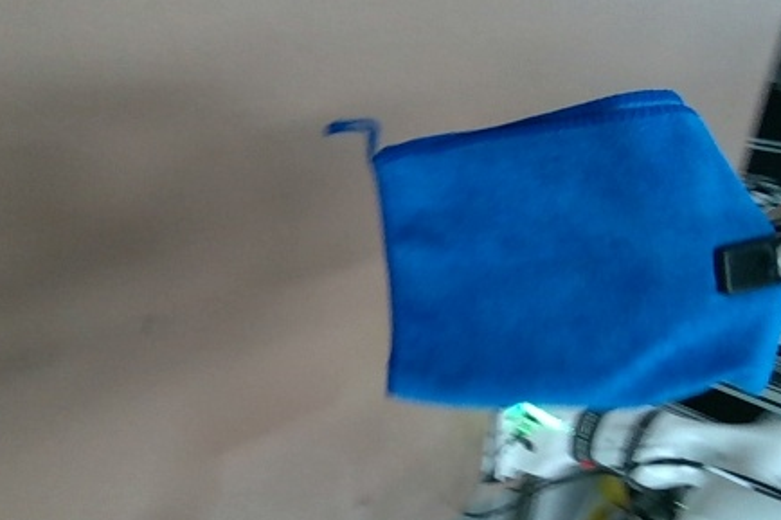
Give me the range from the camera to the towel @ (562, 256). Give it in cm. 41.2 centimetres.
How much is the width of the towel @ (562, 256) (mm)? 202 millimetres.
